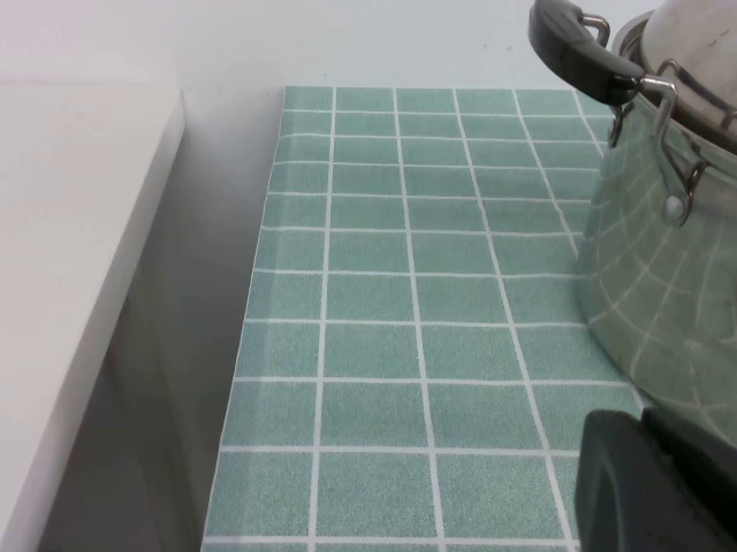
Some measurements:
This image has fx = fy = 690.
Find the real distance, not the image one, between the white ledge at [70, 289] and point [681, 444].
12.9 in
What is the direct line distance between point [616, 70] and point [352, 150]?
10.5 in
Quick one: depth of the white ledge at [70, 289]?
14.2 in
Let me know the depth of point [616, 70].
9.0 in
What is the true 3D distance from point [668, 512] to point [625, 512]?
0.2 in
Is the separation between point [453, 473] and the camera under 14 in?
yes
